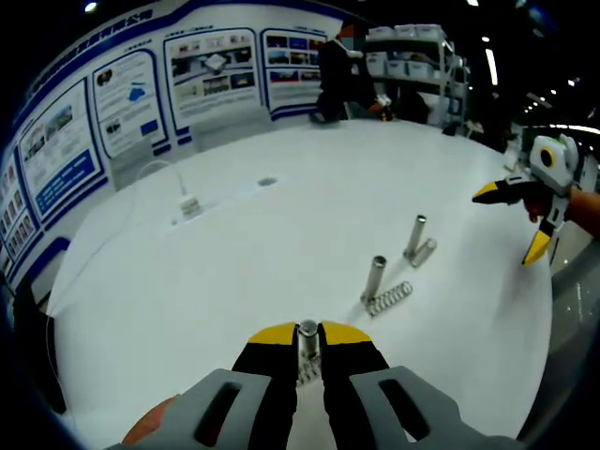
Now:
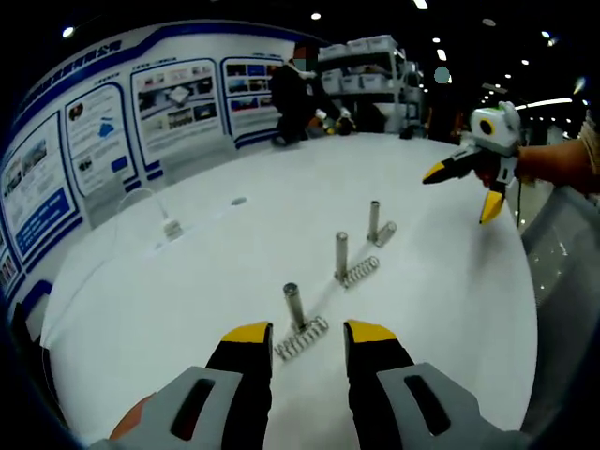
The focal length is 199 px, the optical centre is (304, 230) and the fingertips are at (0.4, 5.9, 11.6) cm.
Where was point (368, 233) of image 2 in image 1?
[406, 250]
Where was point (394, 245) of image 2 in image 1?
[430, 268]
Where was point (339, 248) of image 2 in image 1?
[374, 273]
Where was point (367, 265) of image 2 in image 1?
[398, 292]
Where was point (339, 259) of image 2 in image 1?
[371, 282]
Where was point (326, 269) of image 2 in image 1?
[353, 287]
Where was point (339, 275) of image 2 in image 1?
[367, 297]
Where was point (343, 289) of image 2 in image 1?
[369, 316]
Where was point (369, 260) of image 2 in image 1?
[402, 286]
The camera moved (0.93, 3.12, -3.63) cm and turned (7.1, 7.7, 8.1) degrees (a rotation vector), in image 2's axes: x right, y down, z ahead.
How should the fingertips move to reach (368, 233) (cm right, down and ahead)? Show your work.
Same point in image 1: (406, 250)
Lens distortion: small
Without the rotation = (406, 250) rotated by (-7.1, -7.7, -8.1) degrees = (379, 261)
Parallax in y = 261 − 233 = 28 px
Pixels from centre = 261 − 230 = 31 px
Depth = (focal length × move down − pixels from centre × move ahead) ÷ parallax = (199 × 3.12 − 31 × (-3.63)) ÷ 28 = (620.88 − (-112.53)) ÷ 28 = 733.41 ÷ 28 = 26.2 cm
Right of the camera ≈ 8.9 cm
Down from the camera ≈ 0.5 cm
Offset = (right, down, depth) − fingertips = (8.9, 0.5, 26.2) − (0.4, 5.9, 11.6) = (8.5, -5.4, 14.6) cm
Between the fingers? no
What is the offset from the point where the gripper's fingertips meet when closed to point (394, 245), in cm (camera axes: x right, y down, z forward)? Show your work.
Same point in image 1: (430, 268)
Lens distortion: large, but it has little effect on this depth
Without the rotation = (430, 268) rotated by (-7.1, -7.7, -8.1) degrees = (403, 275)
Parallax in y = 275 − 245 = 30 px
Pixels from centre = 275 − 230 = 45 px
Depth = (focal length × move down − pixels from centre × move ahead) ÷ parallax = (199 × 3.12 − 45 × (-3.63)) ÷ 30 = (620.88 − (-163.35)) ÷ 30 = 784.23 ÷ 30 = 26.1 cm
Right of the camera ≈ 12.8 cm
Down from the camera ≈ 2.1 cm
Offset = (right, down, depth) − fingertips = (12.8, 2.1, 26.1) − (0.4, 5.9, 11.6) = (12.4, -3.8, 14.5) cm
Between the fingers? no
